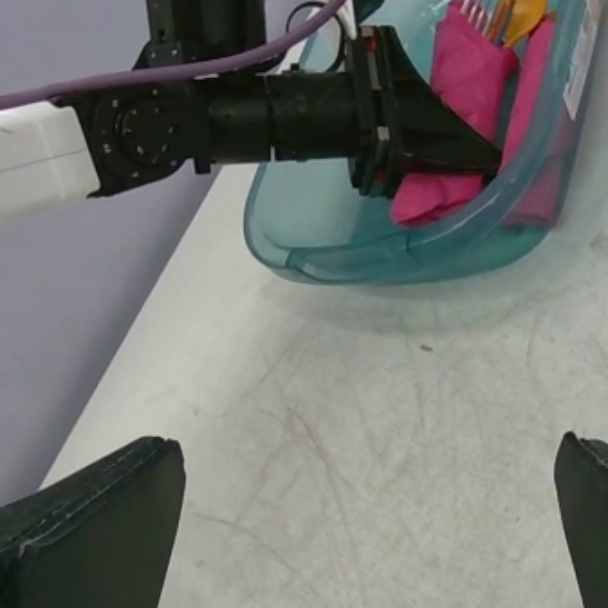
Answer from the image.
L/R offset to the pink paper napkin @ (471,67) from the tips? 7.5 centimetres right.
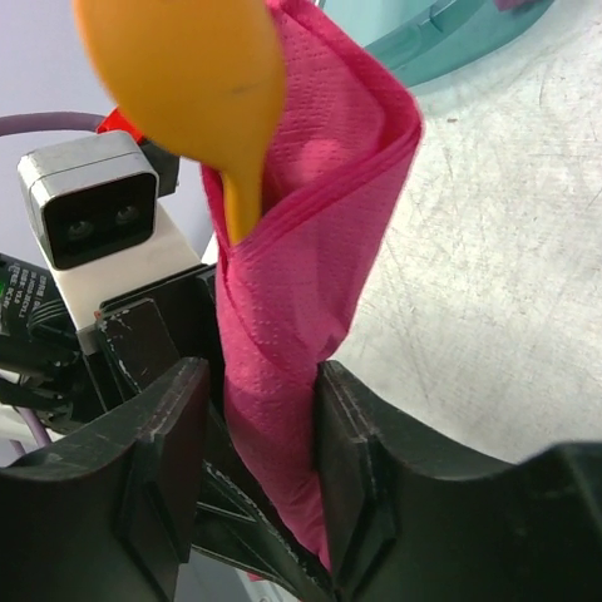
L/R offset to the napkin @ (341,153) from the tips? 1.9 centimetres right.
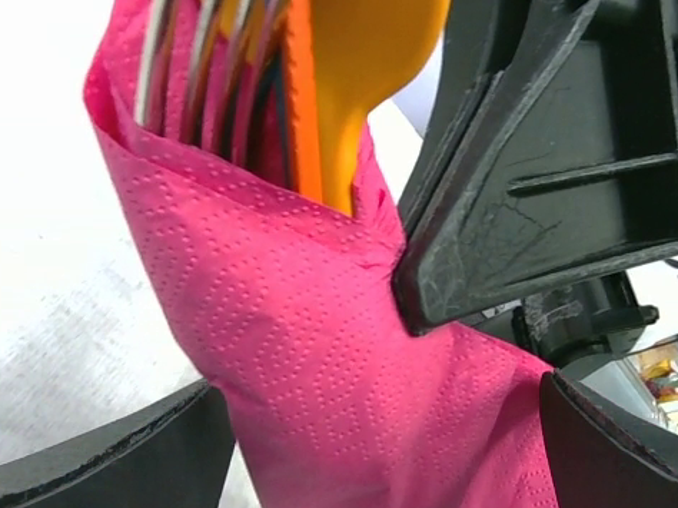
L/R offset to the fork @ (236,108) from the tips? 2.1 centimetres left.
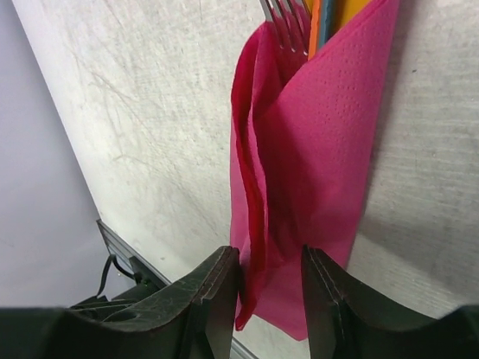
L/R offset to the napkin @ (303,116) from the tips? 1.6 centimetres right.
